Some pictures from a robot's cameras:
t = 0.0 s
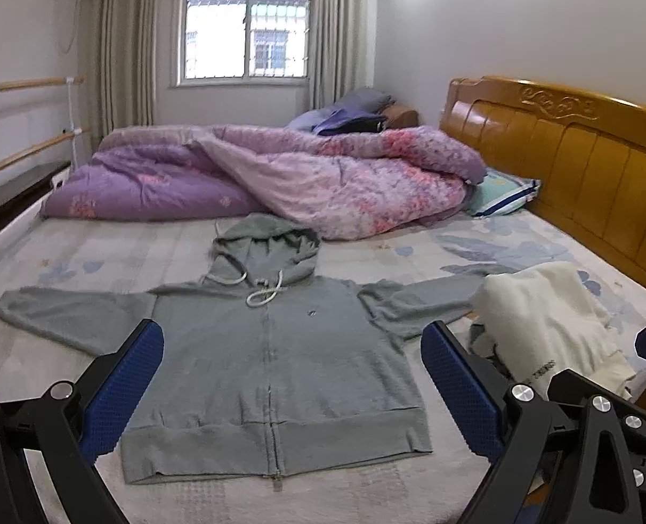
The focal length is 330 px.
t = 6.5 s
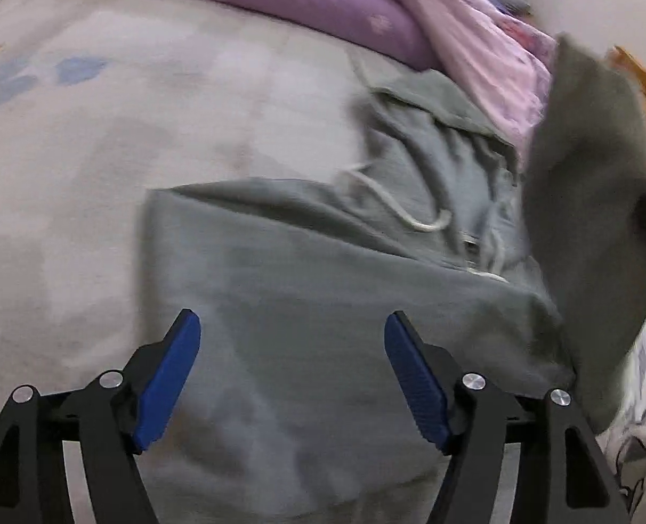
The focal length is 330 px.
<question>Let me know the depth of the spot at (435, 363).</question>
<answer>0.090m</answer>
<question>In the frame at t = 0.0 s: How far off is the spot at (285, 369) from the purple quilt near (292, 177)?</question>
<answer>0.645m</answer>
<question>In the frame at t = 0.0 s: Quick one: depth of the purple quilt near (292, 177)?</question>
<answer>0.971m</answer>
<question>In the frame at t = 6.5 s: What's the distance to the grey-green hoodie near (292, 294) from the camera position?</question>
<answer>0.221m</answer>
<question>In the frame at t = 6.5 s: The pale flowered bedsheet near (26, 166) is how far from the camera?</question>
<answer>0.164m</answer>
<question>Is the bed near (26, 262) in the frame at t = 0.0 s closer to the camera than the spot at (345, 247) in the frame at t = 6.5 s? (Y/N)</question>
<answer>N</answer>
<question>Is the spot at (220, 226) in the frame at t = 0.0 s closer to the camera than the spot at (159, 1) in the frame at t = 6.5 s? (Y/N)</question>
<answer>N</answer>
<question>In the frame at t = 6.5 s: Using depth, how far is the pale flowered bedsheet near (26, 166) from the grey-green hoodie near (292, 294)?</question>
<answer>0.235m</answer>
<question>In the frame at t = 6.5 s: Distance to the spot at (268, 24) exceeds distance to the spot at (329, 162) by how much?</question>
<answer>0.094m</answer>
